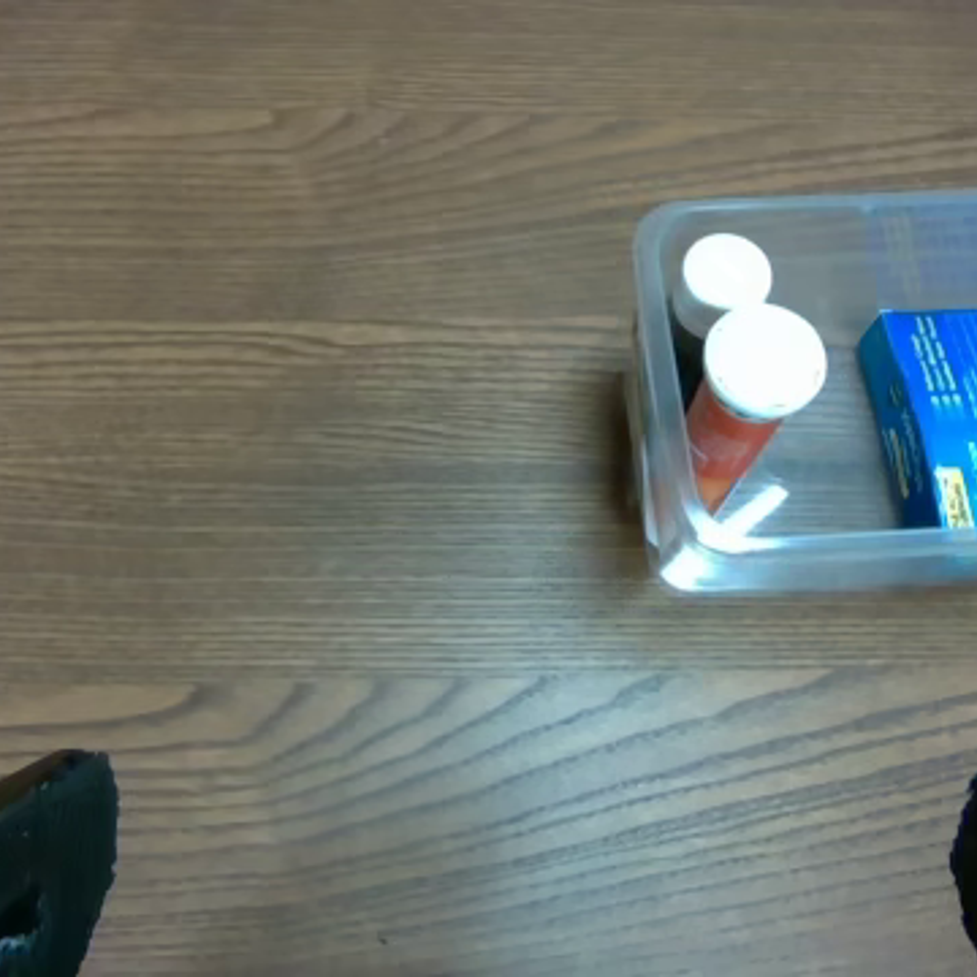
- the white cap at [761, 343] - width (inches): 1.4
- the white cap at [761, 343] camera depth (inches): 9.8
